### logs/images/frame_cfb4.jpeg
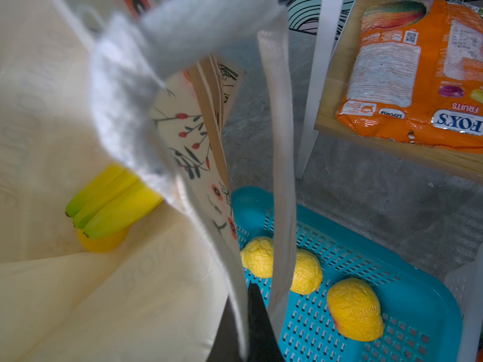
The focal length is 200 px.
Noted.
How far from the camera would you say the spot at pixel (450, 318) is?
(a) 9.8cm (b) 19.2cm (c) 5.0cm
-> b
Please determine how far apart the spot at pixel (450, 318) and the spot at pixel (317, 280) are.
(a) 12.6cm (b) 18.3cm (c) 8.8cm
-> a
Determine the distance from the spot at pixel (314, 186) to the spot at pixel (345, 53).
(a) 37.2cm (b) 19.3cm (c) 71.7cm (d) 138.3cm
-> b
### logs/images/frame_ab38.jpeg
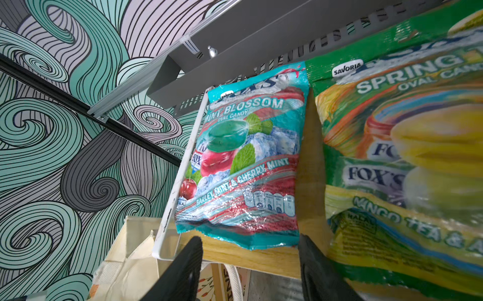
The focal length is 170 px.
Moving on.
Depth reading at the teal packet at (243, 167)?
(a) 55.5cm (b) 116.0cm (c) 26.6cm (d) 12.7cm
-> d
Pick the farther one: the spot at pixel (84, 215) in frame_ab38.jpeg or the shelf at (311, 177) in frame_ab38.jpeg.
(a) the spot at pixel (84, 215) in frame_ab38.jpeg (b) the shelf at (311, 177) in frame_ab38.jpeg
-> a
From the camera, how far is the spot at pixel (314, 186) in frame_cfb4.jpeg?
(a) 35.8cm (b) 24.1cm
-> a
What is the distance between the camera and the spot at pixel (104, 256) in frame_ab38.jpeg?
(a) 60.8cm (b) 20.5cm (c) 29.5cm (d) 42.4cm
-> a
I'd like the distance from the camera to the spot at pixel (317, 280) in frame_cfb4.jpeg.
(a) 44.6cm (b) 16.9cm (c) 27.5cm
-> c
